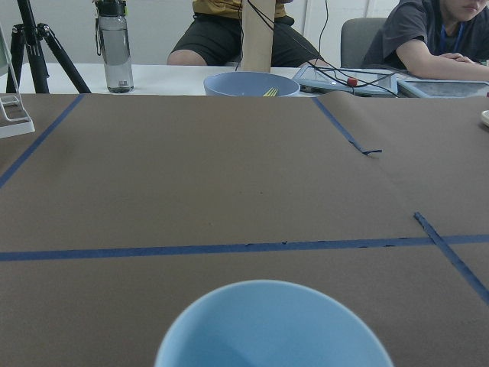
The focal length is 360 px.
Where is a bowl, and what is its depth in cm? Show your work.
Position in the image: (234, 83)
Edge pixels: (204, 83), (297, 83)
Apparent span = 297 - 204 = 93 px
Real span ≈ 19.6 cm
Distance from the camera = focal length × real span / apparent span = 360 × 19.6 / 93 = 75.9 cm
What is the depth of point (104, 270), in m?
0.263
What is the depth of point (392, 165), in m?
0.429
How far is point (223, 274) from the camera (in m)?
0.266
